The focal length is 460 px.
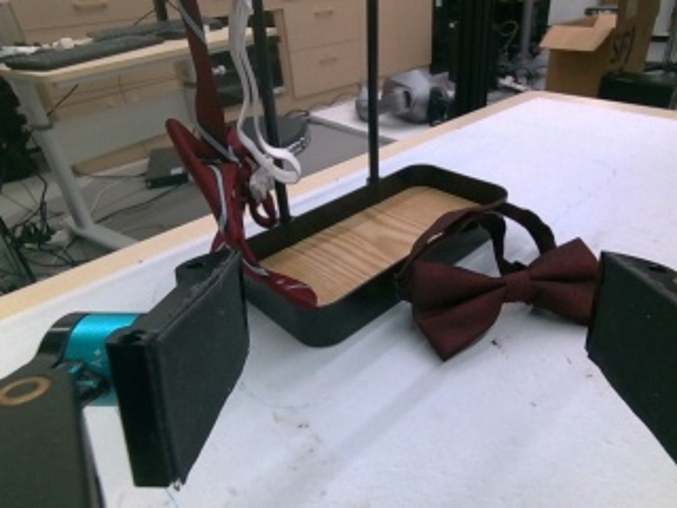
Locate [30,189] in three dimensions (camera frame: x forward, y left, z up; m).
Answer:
(2.274, 1.452, 0.306)

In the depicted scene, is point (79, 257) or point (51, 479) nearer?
point (51, 479)

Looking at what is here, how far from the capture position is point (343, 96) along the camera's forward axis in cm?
310.3

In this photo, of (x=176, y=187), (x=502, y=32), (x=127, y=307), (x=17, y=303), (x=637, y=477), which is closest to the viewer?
(x=637, y=477)

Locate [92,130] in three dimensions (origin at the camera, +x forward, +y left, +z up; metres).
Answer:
(1.645, 0.847, 0.428)

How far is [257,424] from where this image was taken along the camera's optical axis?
225 millimetres

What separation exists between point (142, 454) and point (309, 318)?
185 millimetres

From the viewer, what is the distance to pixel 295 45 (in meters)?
2.760

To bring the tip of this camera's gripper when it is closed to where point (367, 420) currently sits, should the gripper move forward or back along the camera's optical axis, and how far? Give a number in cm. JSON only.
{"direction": "forward", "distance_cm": 10.8}

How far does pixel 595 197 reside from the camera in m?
0.388

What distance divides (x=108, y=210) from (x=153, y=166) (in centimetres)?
36.9

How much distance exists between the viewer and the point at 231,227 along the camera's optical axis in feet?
0.707

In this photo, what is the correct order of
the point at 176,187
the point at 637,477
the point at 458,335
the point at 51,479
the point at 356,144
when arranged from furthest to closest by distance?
1. the point at 356,144
2. the point at 176,187
3. the point at 458,335
4. the point at 637,477
5. the point at 51,479

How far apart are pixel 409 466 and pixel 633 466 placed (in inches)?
3.76

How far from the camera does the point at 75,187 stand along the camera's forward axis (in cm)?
162.9

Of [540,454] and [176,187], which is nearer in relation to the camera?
[540,454]

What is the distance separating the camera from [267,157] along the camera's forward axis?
25.8 centimetres

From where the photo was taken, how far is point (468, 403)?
0.223 metres

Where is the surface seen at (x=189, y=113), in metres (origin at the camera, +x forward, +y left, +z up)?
(1.922, 0.605, 0.575)

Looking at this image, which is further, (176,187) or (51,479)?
(176,187)

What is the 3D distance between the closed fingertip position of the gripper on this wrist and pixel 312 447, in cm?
13.2

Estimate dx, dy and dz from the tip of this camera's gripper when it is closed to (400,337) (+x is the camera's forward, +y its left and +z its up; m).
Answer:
(0.154, -0.019, -0.041)

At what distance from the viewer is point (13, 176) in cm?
231.4

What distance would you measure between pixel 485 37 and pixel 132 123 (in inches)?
50.58

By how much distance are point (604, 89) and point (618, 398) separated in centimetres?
219.5

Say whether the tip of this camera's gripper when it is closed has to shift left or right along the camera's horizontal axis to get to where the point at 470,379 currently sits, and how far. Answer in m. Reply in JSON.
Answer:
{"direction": "right", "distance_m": 0.051}

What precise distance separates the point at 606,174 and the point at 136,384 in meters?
0.471
